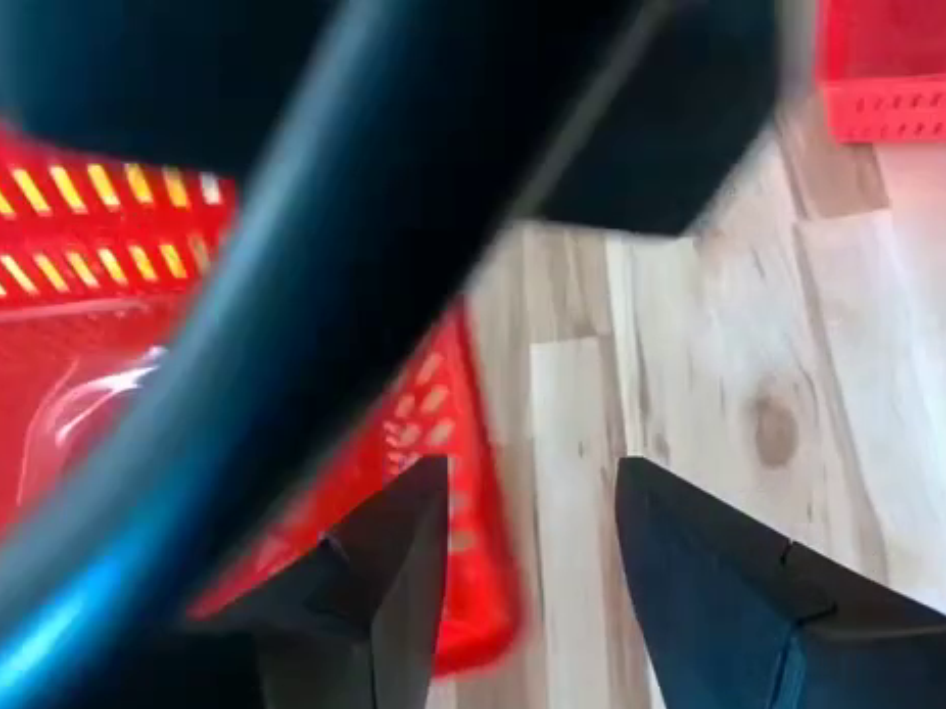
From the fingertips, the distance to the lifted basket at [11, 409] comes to 33.5 centimeters.
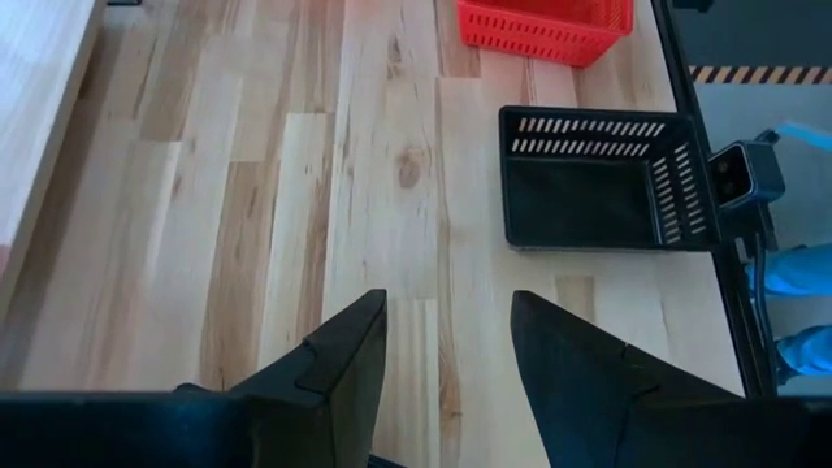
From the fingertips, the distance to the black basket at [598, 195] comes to 29.7 centimeters.
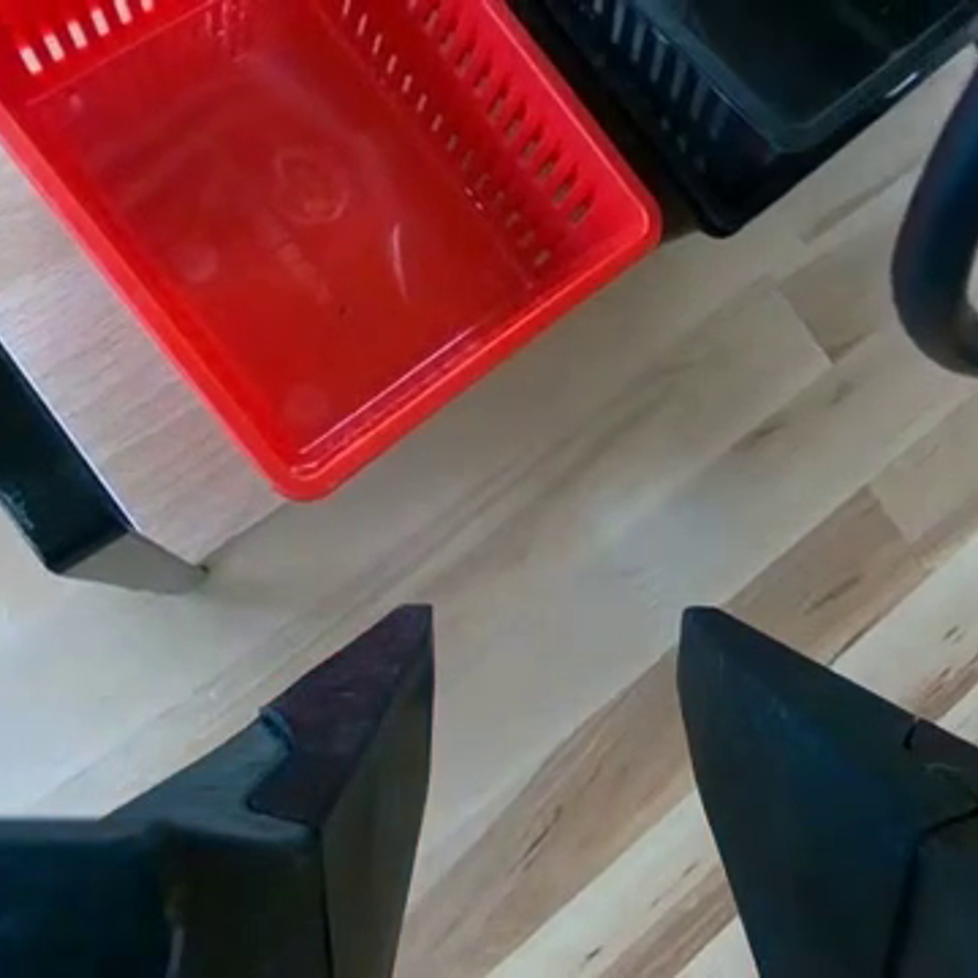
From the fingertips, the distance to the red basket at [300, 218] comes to 20.4 centimeters.
